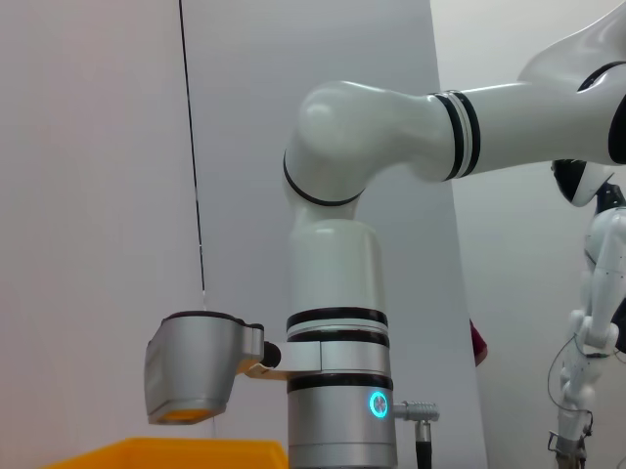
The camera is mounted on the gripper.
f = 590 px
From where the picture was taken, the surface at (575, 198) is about 205 cm away.
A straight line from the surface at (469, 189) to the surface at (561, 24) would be 73 cm long.
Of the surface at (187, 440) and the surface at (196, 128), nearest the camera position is the surface at (187, 440).
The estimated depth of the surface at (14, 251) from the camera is 59 cm.
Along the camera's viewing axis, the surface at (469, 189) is 255 cm out.
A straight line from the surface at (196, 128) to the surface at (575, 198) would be 154 cm long.
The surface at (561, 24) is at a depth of 238 cm.
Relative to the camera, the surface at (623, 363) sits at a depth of 230 cm.
